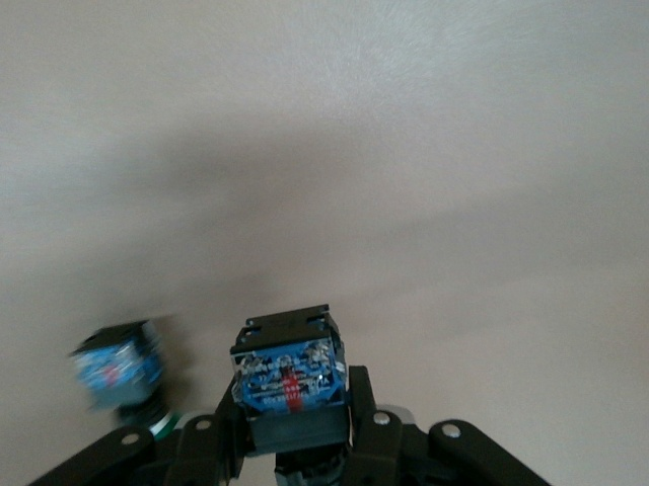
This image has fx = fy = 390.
Input: Identify whichever of the spot at pixel x=502, y=254 and the spot at pixel x=555, y=35 lies farther from the camera.
Output: The spot at pixel x=502, y=254
Input: Would you say the spot at pixel x=578, y=386 lies more than 60 cm from where the camera is?
Output: No
Input: The spot at pixel x=65, y=172 from the spot at pixel x=502, y=254, distance?
Output: Around 25.4 cm
Input: Camera-to-spot at pixel x=245, y=116 range?
Output: Around 20.6 cm
Input: I need to know if the spot at pixel x=142, y=386 is closer than 10 cm to the camera.
Output: No
